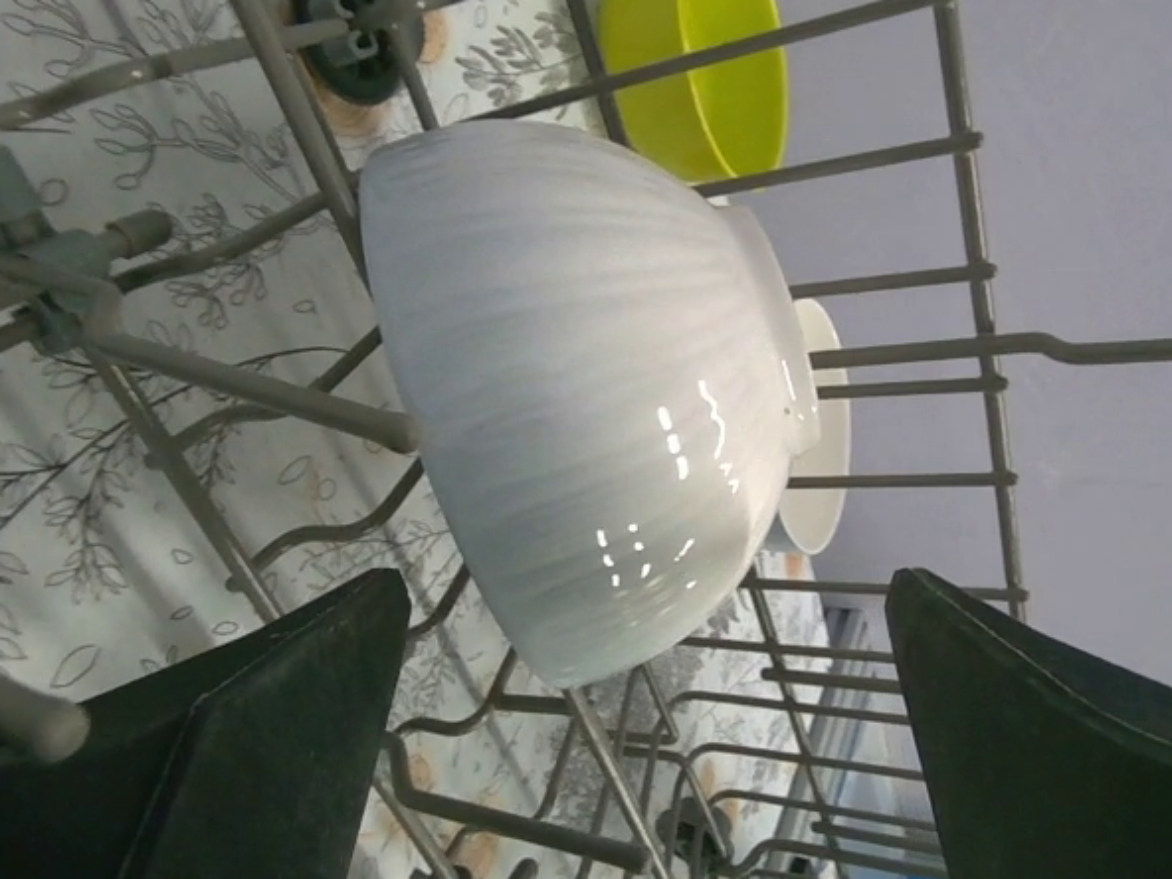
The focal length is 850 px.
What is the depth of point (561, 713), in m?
0.319
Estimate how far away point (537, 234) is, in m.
0.133
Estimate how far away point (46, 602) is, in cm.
16.8
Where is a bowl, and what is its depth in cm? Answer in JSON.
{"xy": [598, 369], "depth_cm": 13.3}
